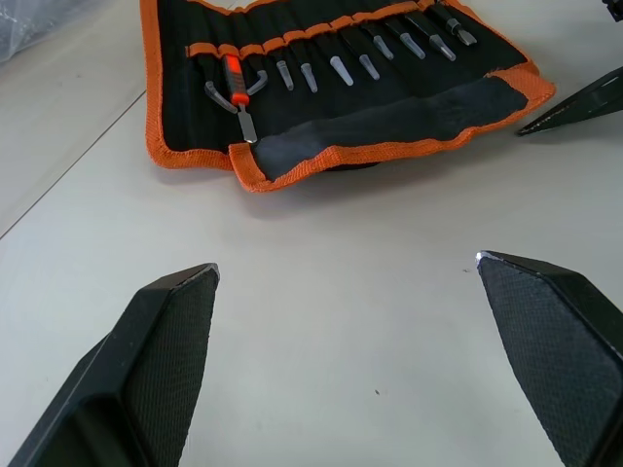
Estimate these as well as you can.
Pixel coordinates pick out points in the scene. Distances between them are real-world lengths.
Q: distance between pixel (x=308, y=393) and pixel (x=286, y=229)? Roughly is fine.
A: 0.06 m.
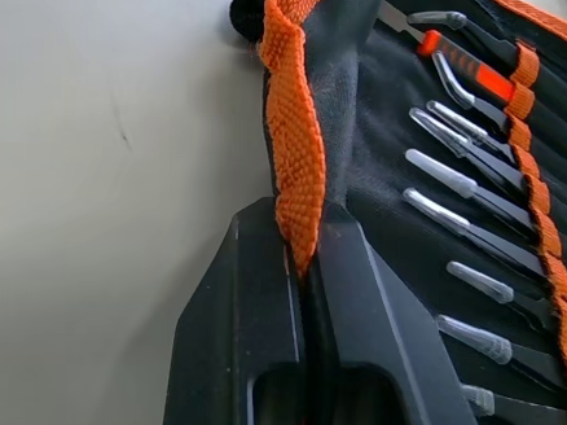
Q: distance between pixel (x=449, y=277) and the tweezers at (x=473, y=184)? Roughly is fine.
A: 0.04 m.
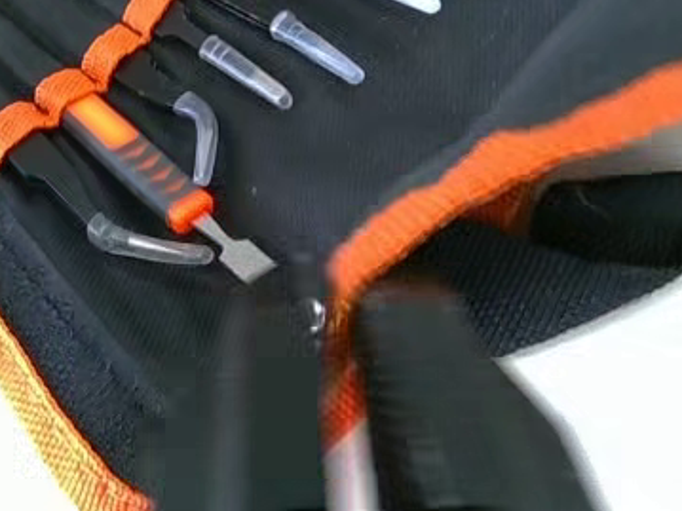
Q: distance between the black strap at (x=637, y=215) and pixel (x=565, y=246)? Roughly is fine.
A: 0.01 m.
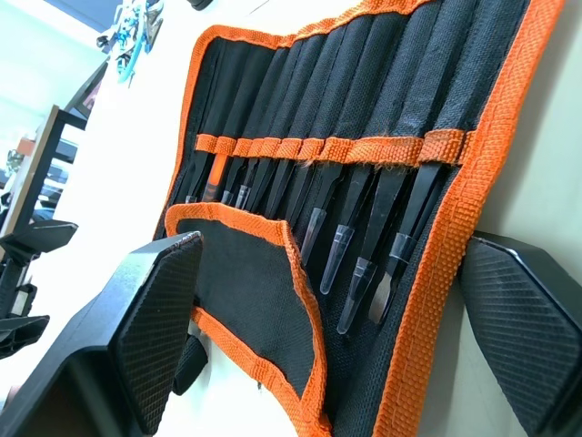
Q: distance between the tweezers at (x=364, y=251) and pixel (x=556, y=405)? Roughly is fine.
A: 0.06 m.
